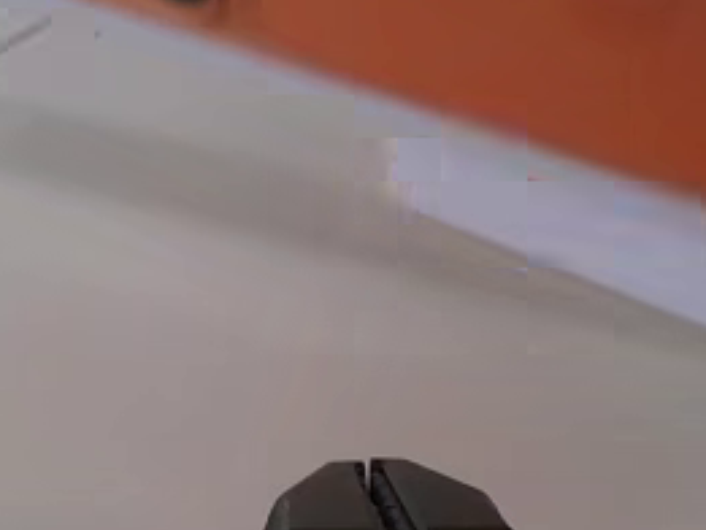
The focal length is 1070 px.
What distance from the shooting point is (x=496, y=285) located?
244 mm

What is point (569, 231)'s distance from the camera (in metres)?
0.234

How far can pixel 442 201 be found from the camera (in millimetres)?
252

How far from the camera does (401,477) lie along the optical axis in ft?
0.281

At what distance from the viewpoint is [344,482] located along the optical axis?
8.7 cm
